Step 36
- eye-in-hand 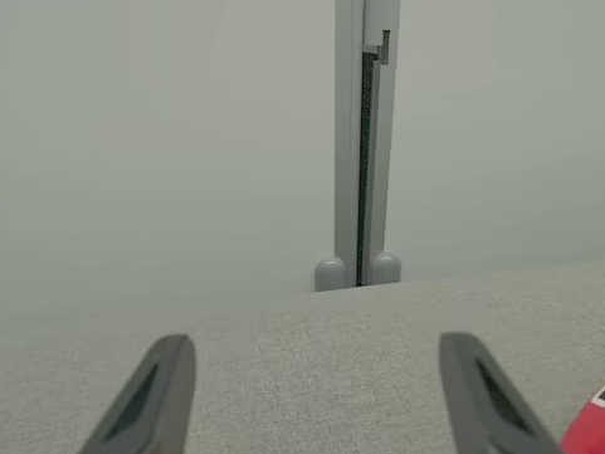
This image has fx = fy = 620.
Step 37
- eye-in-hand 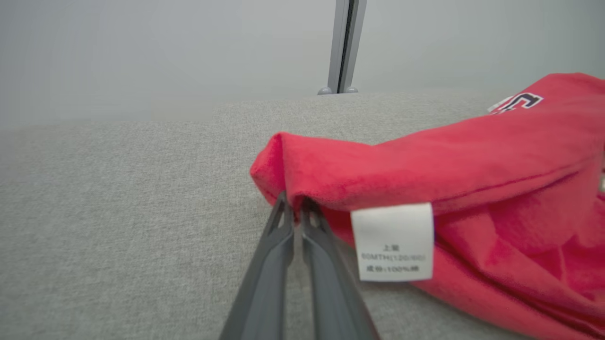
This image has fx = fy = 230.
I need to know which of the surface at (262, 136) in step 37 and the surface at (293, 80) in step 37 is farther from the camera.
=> the surface at (293, 80) in step 37
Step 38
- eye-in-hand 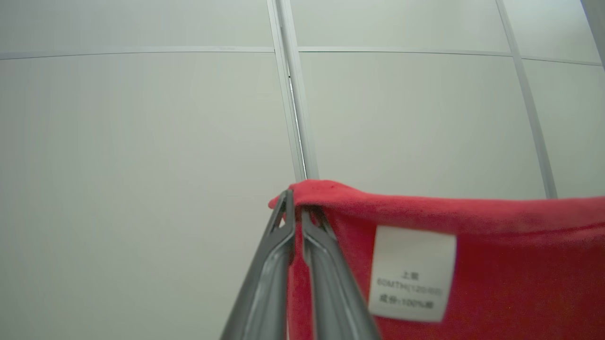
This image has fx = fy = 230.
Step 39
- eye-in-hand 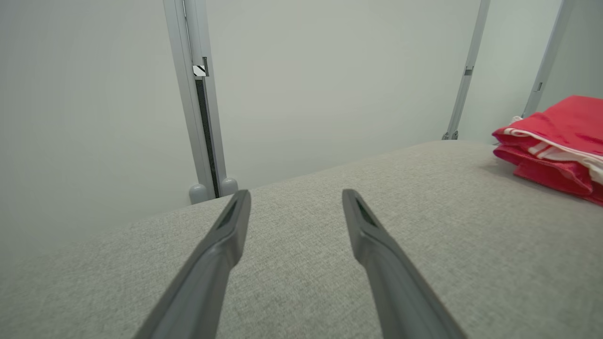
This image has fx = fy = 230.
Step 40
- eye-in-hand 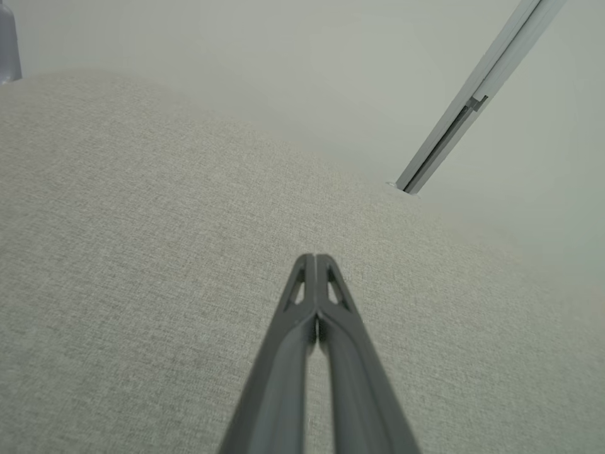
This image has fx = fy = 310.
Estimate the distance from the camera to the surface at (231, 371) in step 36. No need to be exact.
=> 0.35 m
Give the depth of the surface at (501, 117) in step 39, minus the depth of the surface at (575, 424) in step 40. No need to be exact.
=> 0.89 m
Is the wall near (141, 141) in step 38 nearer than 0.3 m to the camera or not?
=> no
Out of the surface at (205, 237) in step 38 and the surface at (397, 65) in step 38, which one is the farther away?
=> the surface at (397, 65) in step 38
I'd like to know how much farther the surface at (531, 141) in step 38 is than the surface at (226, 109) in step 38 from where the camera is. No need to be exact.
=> 0.29 m
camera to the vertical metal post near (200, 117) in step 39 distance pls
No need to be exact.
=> 0.49 m
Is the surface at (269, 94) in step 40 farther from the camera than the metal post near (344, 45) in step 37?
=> yes
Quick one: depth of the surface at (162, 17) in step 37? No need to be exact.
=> 0.44 m
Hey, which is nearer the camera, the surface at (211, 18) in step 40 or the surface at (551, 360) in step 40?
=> the surface at (551, 360) in step 40
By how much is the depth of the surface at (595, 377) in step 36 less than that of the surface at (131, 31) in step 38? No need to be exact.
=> 0.31 m
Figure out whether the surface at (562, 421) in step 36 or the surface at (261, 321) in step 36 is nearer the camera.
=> the surface at (562, 421) in step 36
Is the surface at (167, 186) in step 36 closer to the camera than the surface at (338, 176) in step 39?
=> no
